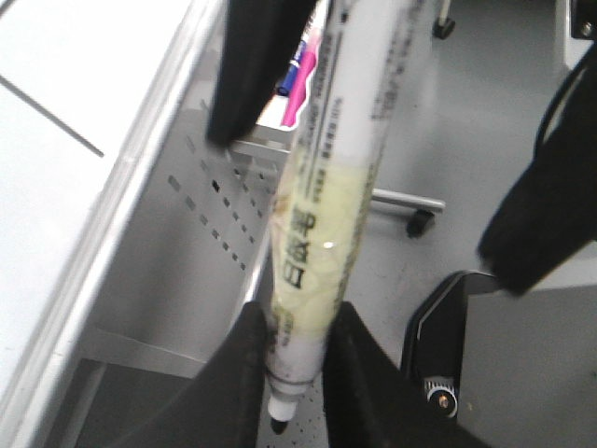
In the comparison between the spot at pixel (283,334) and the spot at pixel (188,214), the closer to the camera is the spot at pixel (283,334).
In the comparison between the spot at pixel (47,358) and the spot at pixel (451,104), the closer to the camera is the spot at pixel (47,358).
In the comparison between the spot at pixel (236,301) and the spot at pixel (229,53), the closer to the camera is the spot at pixel (229,53).
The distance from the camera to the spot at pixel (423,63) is 131 cm.
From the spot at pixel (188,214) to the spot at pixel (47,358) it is 23 cm.
